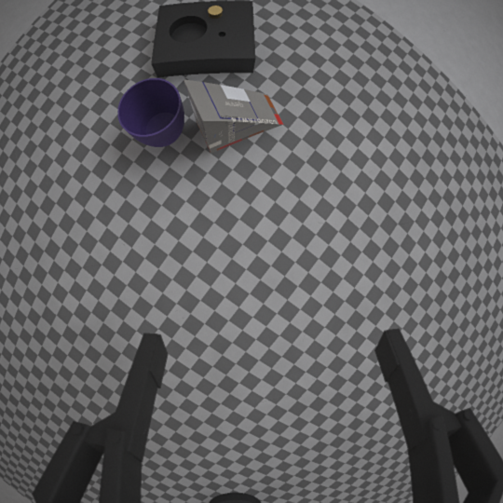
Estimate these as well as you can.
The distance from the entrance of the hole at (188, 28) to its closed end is 1.5 centimetres.
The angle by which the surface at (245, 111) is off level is 48 degrees.
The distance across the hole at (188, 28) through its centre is 4.5 centimetres.
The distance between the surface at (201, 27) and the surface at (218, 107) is 16.1 centimetres.
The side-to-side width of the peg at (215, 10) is 1.7 centimetres.
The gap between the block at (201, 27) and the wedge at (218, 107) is 3.4 centimetres.
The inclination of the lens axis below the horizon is 84 degrees.
